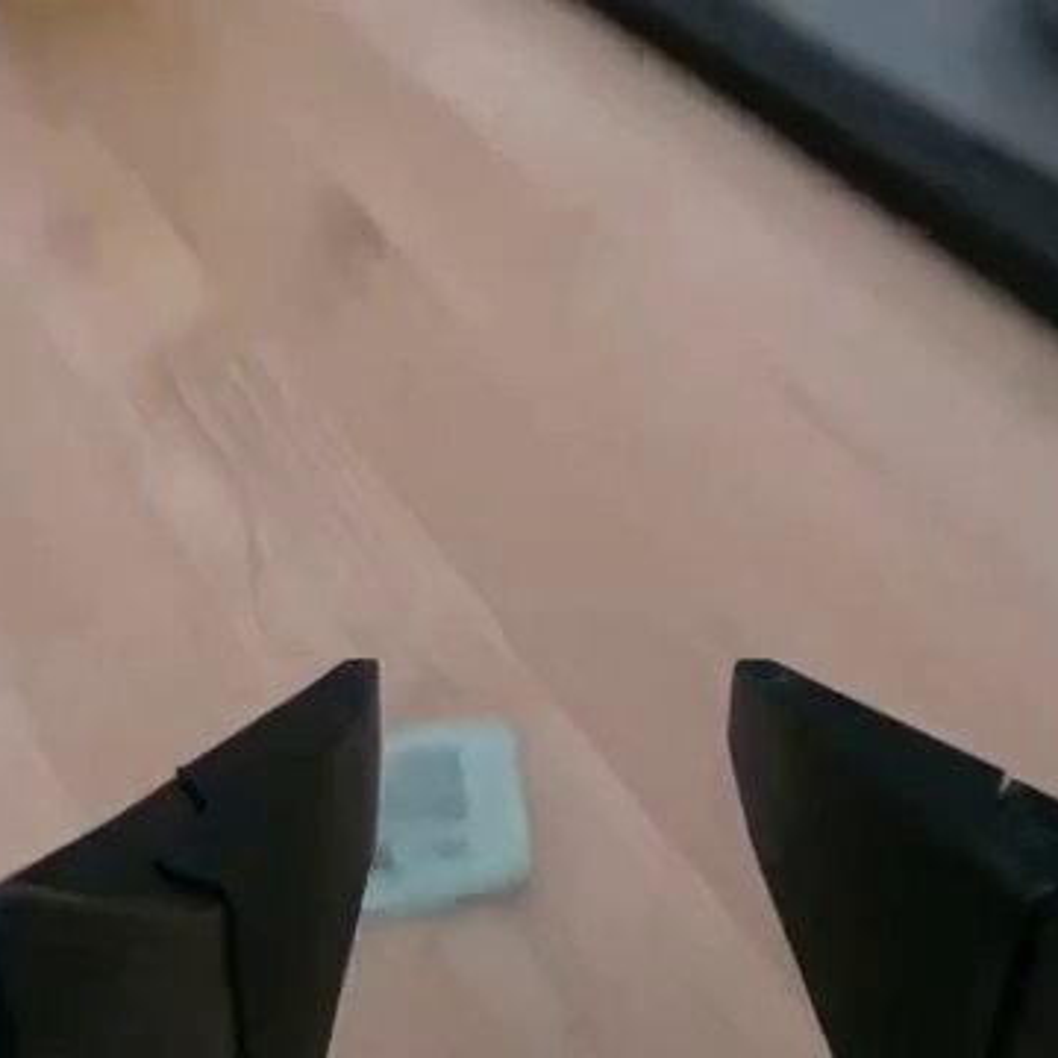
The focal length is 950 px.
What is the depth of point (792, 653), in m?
0.191
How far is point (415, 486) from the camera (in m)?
0.218
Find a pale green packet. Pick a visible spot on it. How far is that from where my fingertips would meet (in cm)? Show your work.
Where the fingertips would meet: pixel (551, 696), depth ≈ 10.9 cm
Pale green packet: pixel (451, 853), depth ≈ 17.4 cm
Forward = object depth - fingertip depth = 17.4 - 10.9 = 6.5 cm
Right of the fingertips ≈ -1.2 cm
Down from the fingertips ≈ 4.0 cm
Straight-line distance = sqrt(forward^2 + right^2 + down^2) = sqrt(6.5^2 + (-1.2)^2 + 4.0^2) = 7.7 cm
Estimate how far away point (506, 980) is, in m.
0.165
